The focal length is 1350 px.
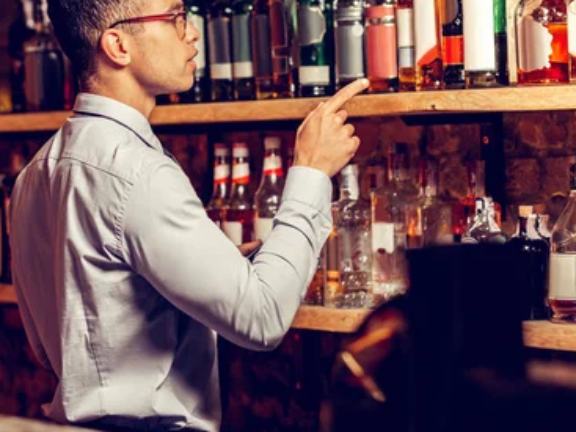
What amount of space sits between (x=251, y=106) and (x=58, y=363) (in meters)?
0.86

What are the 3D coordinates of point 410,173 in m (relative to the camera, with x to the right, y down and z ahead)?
(0.26, -0.09, 2.88)

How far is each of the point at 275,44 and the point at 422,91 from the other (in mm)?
435

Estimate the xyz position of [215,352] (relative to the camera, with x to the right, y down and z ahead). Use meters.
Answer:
(-0.12, 0.22, 2.21)

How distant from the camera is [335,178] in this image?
3.01 m

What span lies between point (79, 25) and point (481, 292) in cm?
113

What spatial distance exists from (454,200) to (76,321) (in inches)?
40.8

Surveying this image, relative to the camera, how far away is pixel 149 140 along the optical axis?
7.37 ft

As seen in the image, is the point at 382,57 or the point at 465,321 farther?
the point at 382,57

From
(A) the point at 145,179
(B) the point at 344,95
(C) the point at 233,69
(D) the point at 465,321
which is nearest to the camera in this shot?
(D) the point at 465,321

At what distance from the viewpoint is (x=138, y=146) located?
6.93 ft

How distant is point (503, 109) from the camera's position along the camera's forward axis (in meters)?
2.42

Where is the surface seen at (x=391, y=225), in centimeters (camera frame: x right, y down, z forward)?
(21, 2, 278)

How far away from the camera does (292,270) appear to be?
2071 mm

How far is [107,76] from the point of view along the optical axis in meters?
2.25

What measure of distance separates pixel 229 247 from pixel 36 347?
57 centimetres

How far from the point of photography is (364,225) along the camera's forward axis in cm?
287

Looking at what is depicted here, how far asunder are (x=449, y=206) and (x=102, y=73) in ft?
2.97

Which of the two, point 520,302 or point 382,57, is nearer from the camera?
point 520,302

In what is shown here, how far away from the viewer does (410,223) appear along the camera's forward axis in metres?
2.81

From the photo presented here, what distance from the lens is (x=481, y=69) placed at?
8.19ft

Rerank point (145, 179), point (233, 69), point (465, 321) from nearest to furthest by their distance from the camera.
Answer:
point (465, 321)
point (145, 179)
point (233, 69)

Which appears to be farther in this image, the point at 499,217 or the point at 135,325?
the point at 499,217
